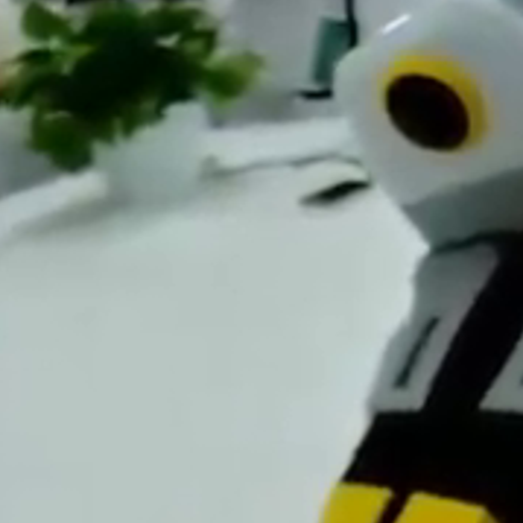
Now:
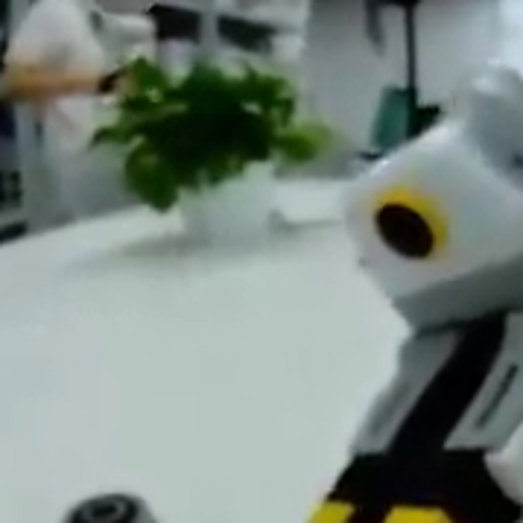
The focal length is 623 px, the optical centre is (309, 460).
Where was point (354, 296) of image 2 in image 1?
[305, 243]
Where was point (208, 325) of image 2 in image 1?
[122, 299]
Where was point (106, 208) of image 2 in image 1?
[31, 179]
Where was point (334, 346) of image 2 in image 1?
[279, 309]
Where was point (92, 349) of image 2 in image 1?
out of view
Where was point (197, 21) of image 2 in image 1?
out of view
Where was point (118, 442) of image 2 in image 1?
out of view
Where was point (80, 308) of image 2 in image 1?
out of view
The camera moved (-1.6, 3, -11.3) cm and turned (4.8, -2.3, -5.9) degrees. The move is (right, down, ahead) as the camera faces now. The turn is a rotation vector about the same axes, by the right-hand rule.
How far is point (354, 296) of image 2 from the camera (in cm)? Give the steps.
In image 1: (305, 243)
Lens distortion: too large to triangulate
Depth by eye ~ 61.8 cm
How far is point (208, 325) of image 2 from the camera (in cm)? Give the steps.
In image 1: (122, 299)
Lens distortion: too large to triangulate
Depth by eye ~ 55.0 cm
